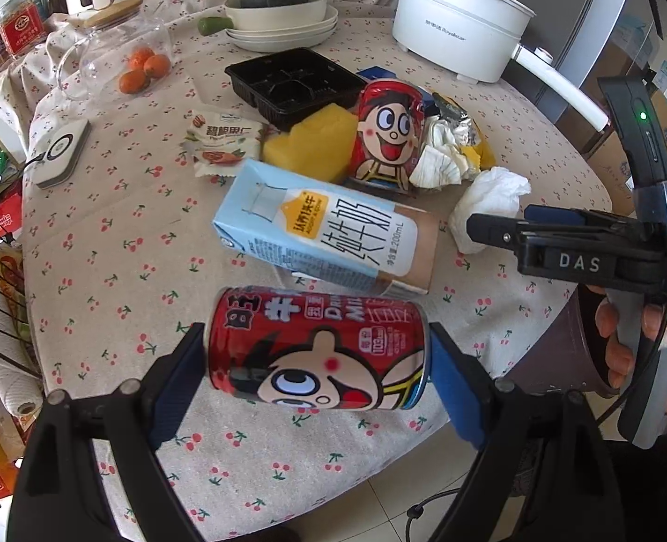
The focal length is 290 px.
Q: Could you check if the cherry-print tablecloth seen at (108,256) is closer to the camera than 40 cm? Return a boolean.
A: true
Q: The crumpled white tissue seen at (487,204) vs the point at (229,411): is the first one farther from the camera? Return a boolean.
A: true
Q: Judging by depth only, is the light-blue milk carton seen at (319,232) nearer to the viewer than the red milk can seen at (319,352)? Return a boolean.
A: false
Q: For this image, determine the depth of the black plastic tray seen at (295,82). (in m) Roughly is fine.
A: The camera sees the black plastic tray seen at (295,82) at a depth of 0.25 m.
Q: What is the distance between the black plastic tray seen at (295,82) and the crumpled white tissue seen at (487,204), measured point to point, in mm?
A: The black plastic tray seen at (295,82) and the crumpled white tissue seen at (487,204) sit about 217 mm from each other.
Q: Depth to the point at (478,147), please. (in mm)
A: Along the camera's viewing axis, the point at (478,147) is 191 mm out.
